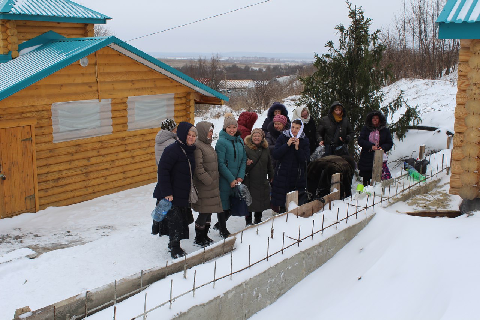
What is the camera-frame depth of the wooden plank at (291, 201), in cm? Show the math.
Edge pixels: (291, 191), (289, 210)
Real span across the view ≈ 25.1 cm
Span in the image = √((291 - 289)² + (210 - 191)²) = 19 px
Focal length ≈ 440 px
Depth = focal length × real span / span in the image = 440 × 25.1 / 19 = 581.3 cm
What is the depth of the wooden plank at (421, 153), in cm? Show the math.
Edge pixels: (422, 144), (421, 159)
Real span across the view ≈ 29.7 cm
Span in the image = √((422 - 421)² + (159 - 144)²) = 15 px
Depth = focal length × real span / span in the image = 440 × 29.7 / 15 = 871.2 cm
